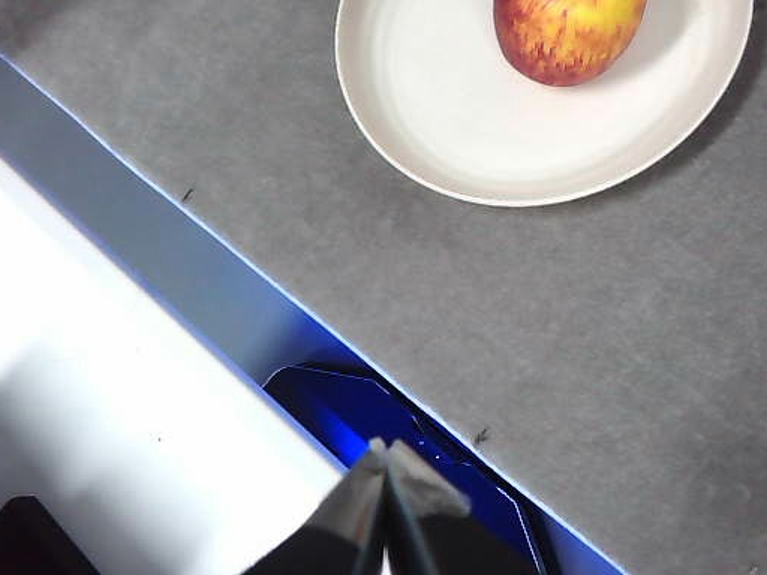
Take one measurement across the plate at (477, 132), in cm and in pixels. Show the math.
Actual size ≈ 18.7 cm
Edges: (343, 91), (724, 91)
Size in the image = 724 - 343 = 381 px
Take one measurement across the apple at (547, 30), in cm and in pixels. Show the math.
Actual size ≈ 6.3 cm
Edges: (496, 30), (635, 30)
Size in the image = 635 - 496 = 139 px
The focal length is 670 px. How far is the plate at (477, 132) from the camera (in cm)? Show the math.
Distance from the camera = focal length * actual size / size in the image = 670 * 18.7 / 381 = 32.9 cm
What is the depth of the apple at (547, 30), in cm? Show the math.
Distance from the camera = focal length * actual size / size in the image = 670 * 6.3 / 139 = 30.4 cm
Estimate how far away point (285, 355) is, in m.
1.23
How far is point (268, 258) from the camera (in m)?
0.38
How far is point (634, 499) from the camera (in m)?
0.31
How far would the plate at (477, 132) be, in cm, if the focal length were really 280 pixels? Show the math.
Distance from the camera = focal length * actual size / size in the image = 280 * 18.7 / 381 = 13.7 cm
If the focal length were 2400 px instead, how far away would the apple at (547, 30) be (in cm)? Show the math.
Distance from the camera = focal length * actual size / size in the image = 2400 * 6.3 / 139 = 108.8 cm
